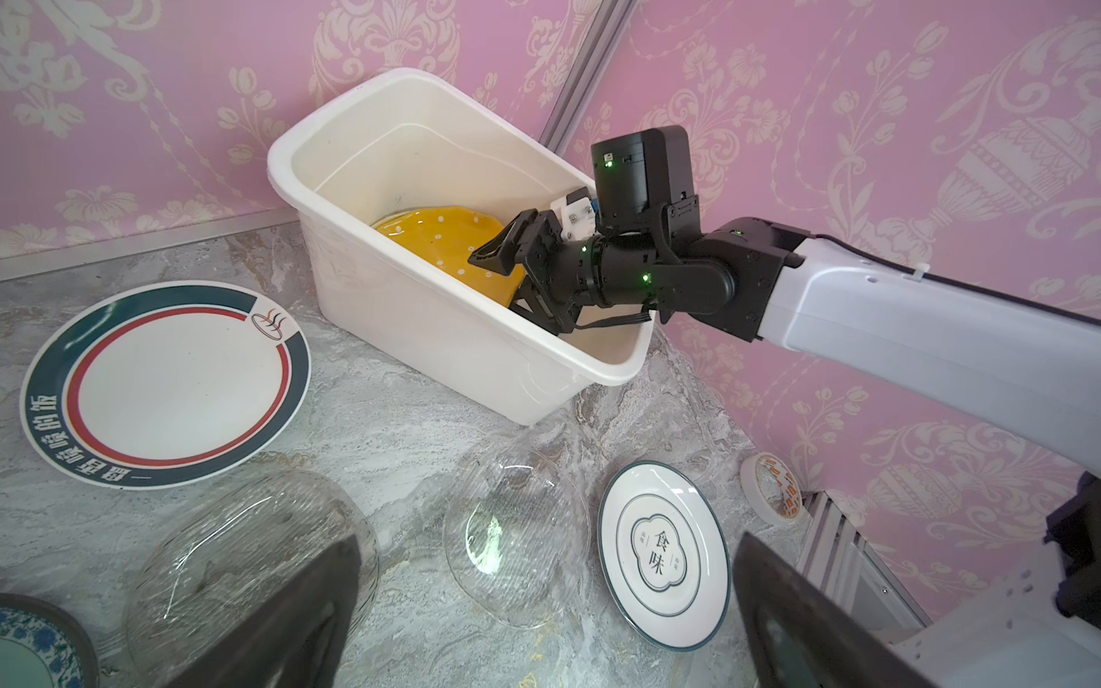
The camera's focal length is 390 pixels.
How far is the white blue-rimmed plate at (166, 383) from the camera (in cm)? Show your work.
Real span ≈ 17.5 cm
Edge pixels: (142, 287), (188, 482)
Apparent span = √((188 − 142)² + (482 − 287)²) = 200 px
Distance from the camera = focal length × real span / apparent span = 390 × 17.5 / 200 = 34.1 cm
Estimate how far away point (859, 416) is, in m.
0.56
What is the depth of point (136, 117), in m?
0.33
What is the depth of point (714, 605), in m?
0.43
